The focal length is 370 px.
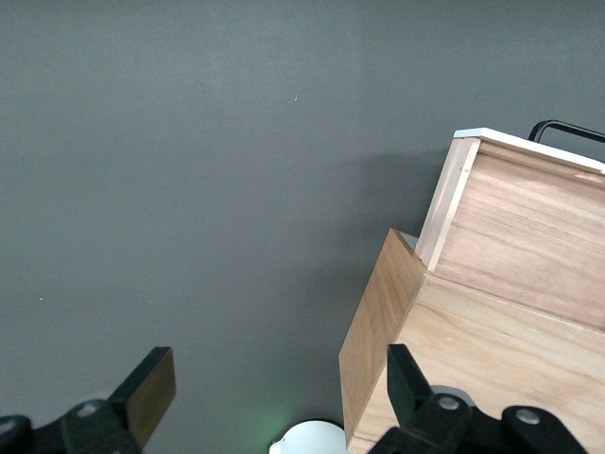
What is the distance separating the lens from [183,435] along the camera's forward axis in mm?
742

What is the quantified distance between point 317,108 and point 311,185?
0.12m

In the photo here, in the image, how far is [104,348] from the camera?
0.69m

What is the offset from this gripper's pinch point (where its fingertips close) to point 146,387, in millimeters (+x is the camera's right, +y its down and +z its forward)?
(-44, -9, -40)

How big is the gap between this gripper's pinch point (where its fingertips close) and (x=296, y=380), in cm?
57.4

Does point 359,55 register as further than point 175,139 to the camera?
No

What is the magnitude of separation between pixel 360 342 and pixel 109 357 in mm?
488

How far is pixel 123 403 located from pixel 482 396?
0.45 m

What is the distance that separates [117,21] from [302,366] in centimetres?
64.3

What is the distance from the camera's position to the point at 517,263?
1.613 feet

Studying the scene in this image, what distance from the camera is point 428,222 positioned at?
0.47m

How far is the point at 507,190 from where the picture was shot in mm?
468

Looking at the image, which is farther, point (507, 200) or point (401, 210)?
point (401, 210)

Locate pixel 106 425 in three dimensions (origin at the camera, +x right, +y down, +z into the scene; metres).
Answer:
(-0.055, 0.053, 0.100)

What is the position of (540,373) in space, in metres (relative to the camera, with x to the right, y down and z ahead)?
(0.275, 0.166, 0.425)

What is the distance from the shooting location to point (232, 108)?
0.56 meters

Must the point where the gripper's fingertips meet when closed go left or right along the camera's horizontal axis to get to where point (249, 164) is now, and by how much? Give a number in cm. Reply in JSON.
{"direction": "left", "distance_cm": 8.0}

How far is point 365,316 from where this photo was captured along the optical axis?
583 millimetres

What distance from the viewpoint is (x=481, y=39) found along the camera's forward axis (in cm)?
52.3

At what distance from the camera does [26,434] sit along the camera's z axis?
0.10 meters

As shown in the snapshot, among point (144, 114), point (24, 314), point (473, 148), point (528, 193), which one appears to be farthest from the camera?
point (24, 314)

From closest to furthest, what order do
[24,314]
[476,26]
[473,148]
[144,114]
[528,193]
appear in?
[473,148] < [528,193] < [476,26] < [144,114] < [24,314]

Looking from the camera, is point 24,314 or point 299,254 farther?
point 24,314

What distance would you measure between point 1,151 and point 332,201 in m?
0.55

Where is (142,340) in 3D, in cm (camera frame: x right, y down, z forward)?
(-30.7, 20.7, 68.5)

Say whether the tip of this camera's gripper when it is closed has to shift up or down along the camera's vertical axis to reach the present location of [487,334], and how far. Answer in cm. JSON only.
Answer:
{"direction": "down", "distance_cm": 5.5}

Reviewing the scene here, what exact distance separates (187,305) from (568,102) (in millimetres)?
698
